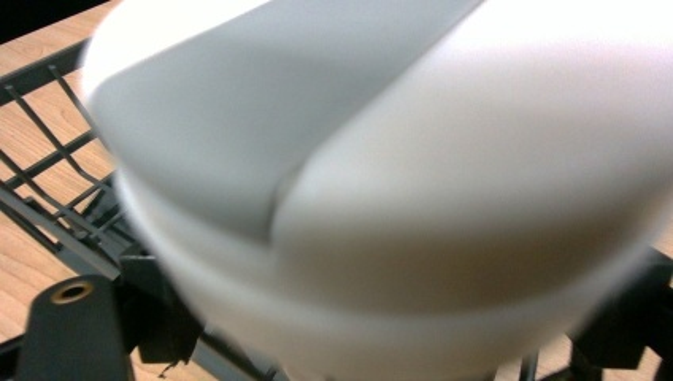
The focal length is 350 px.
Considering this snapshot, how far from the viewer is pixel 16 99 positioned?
15.3 cm

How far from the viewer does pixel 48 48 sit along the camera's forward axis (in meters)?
0.38

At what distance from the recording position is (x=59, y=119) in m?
0.29

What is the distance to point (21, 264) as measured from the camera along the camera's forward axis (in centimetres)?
20.4

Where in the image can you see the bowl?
[381, 159]

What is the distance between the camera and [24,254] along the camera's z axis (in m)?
0.21

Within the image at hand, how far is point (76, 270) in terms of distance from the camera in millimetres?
195

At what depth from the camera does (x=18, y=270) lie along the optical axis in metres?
0.20

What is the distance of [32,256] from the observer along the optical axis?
20.7 cm
